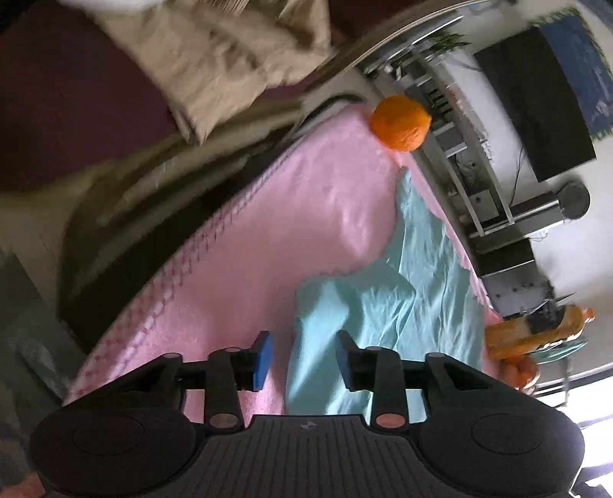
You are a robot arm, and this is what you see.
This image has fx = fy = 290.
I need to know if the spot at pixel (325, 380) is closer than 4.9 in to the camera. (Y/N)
N
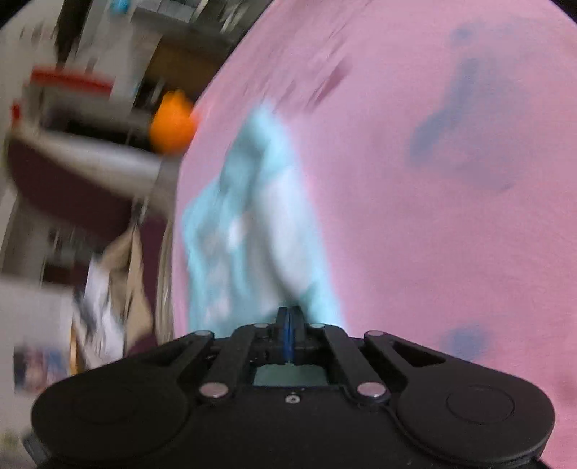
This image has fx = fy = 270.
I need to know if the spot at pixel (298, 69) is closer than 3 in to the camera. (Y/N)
N
